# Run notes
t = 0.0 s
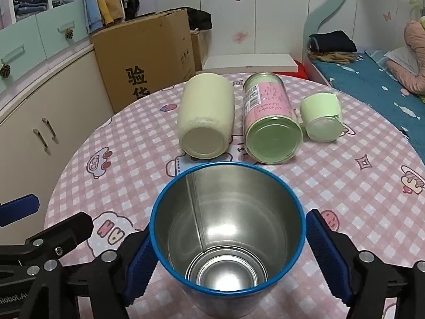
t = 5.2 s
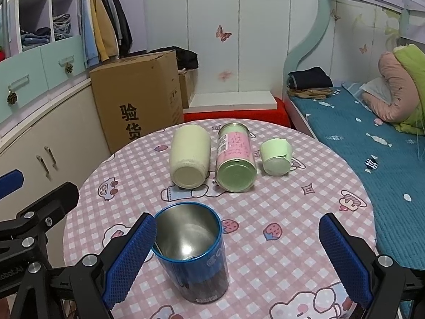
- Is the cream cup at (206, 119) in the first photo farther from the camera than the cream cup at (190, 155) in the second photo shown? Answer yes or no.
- no
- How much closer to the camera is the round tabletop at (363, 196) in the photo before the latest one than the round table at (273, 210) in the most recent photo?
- 115 mm
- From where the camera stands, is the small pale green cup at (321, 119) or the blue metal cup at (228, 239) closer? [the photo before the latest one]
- the blue metal cup
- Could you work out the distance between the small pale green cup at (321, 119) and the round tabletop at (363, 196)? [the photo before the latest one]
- 108 mm
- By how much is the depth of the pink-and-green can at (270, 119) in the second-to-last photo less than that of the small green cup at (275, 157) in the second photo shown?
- 147 mm
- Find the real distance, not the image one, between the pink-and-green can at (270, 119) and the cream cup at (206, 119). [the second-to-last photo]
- 70 mm
